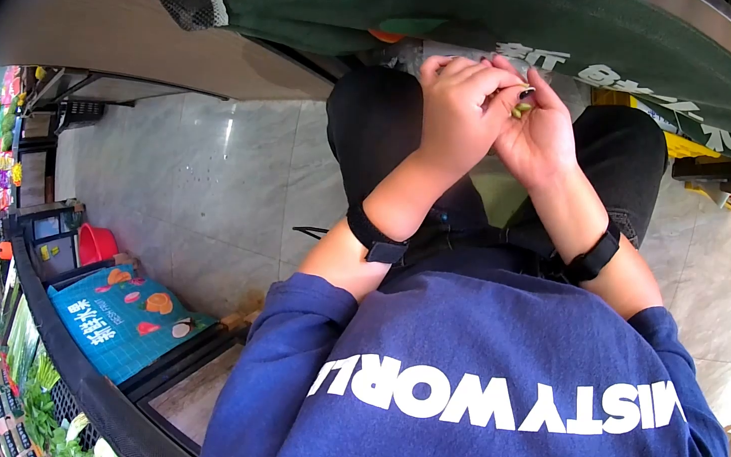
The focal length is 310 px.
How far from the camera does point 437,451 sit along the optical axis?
130 millimetres

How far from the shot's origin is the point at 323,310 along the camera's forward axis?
26.1 centimetres

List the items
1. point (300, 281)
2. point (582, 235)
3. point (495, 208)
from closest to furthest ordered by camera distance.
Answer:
point (582, 235), point (300, 281), point (495, 208)

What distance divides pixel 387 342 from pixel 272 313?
12.8cm

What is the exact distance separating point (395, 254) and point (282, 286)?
0.11 meters

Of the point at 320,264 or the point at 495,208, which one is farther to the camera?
the point at 495,208

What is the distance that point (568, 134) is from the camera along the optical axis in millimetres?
213

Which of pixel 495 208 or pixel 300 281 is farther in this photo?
pixel 495 208

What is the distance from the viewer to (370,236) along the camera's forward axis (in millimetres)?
285

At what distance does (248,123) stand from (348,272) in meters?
1.15

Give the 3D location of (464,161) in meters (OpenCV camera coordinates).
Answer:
(0.080, -0.056, 0.242)

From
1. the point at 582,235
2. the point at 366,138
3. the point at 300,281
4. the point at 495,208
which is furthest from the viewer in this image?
the point at 495,208

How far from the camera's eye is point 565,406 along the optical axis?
0.13 metres

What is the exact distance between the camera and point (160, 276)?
1.59 m

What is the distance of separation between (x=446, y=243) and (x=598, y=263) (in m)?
0.20

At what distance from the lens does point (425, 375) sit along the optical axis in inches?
6.50

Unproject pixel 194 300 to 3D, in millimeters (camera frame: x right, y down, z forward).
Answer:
(-916, 362, 1425)

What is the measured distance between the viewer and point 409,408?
15.3 cm

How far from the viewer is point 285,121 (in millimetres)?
1151

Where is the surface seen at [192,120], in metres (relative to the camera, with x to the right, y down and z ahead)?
(-0.913, -0.566, 1.355)

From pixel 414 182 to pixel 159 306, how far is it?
4.792 ft

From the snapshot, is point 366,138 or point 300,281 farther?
point 366,138

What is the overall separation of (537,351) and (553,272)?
115mm
